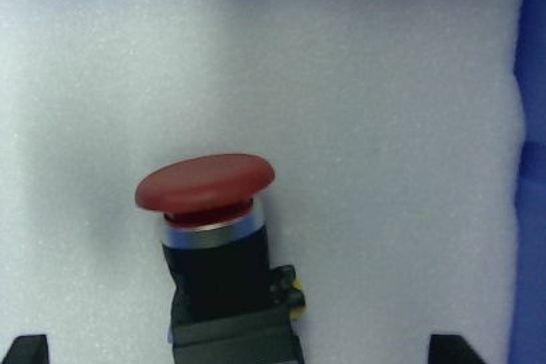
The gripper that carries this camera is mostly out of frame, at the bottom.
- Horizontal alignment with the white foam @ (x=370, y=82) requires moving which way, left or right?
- right
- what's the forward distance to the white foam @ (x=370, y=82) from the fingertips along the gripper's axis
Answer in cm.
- about 3.3 cm
